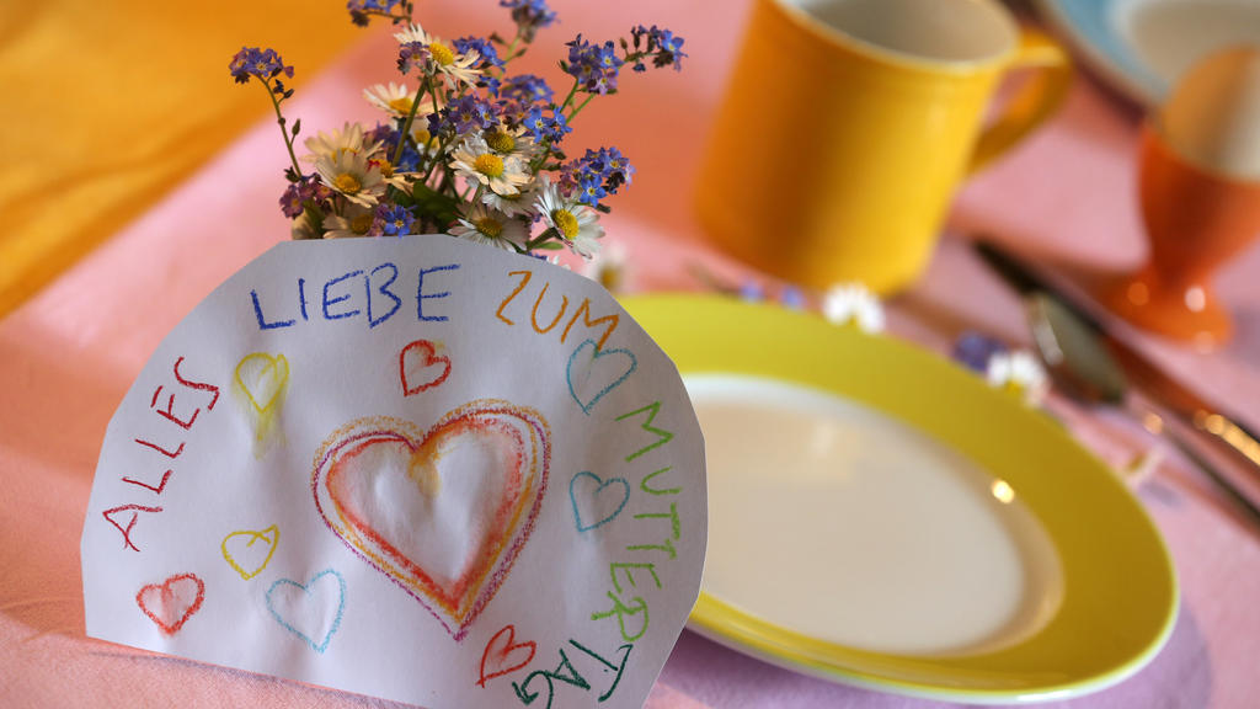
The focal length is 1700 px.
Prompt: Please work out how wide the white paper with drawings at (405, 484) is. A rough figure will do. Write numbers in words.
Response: twelve centimetres

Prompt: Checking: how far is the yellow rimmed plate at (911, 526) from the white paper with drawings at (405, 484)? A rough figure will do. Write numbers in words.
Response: fifteen centimetres

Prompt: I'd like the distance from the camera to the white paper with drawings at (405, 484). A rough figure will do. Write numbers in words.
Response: thirty-five centimetres

